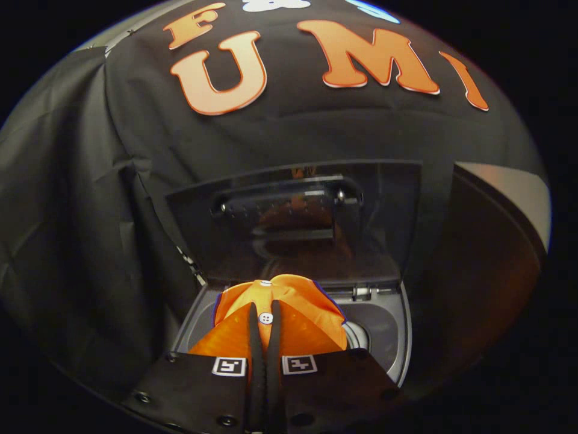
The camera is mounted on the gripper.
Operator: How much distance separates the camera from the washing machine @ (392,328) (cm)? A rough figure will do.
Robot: 26
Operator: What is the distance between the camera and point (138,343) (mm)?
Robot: 430
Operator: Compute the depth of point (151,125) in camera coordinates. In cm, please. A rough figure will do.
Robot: 53
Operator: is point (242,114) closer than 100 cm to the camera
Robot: Yes.
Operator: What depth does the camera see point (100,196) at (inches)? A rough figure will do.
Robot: 17
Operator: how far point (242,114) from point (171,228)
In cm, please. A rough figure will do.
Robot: 59
